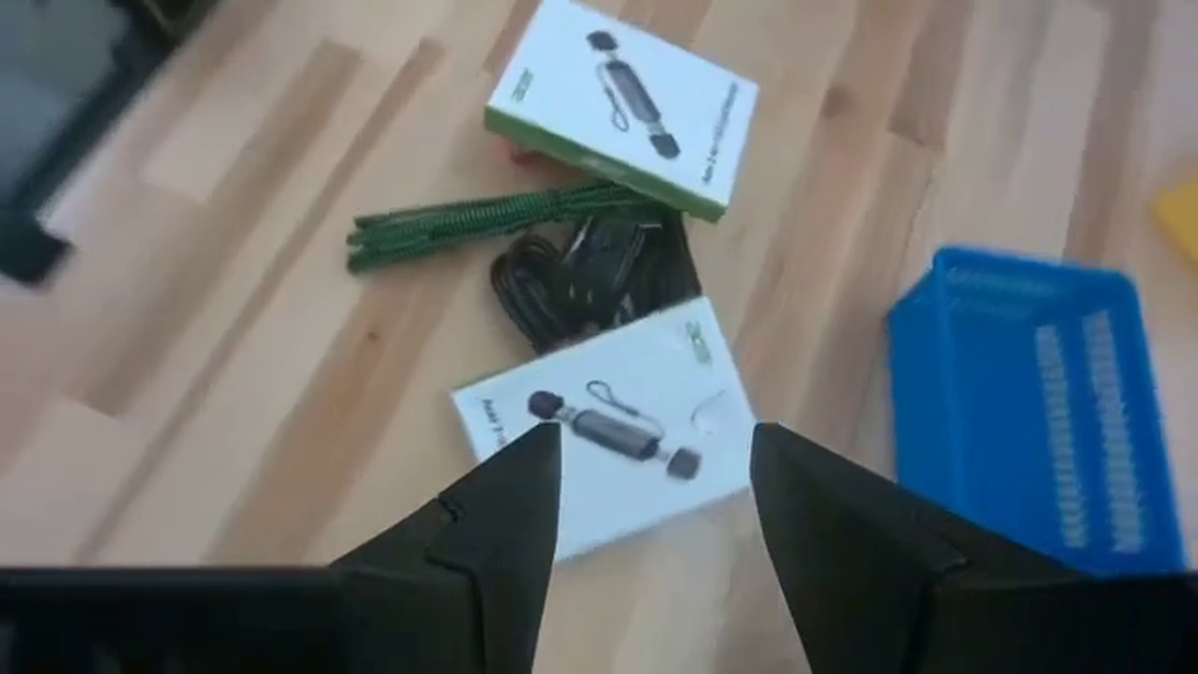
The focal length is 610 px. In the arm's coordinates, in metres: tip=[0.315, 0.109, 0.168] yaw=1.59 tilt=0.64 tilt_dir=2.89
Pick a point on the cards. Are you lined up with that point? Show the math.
Cards: at (609, 429)
Where the gripper would land if it went straight down: (547, 478)
Offset right in the picture ≈ 0.021 m
Offset up in the picture ≈ 0.020 m
Picture right, in the arm's axes = (cos(yaw), sin(yaw)) = (cos(1.59), sin(1.59)) = (-0.019, 1.000)
Picture up, in the arm's axes = (-sin(yaw), cos(yaw)) = (-1.000, -0.019)
Move = offset right × picture right + offset up × picture up = 0.021 × (-0.019, 1.000) + 0.020 × (-1.000, -0.019) = (-0.020, 0.021) m
New position = tip + move = (0.315, 0.109) + (-0.020, 0.021) = (0.295, 0.130) m
Distance to move = √((-0.020)² + 0.021²) = 0.029 m
Lined up (within 0.02 m)? 0.029 ≥ 0.02, so no
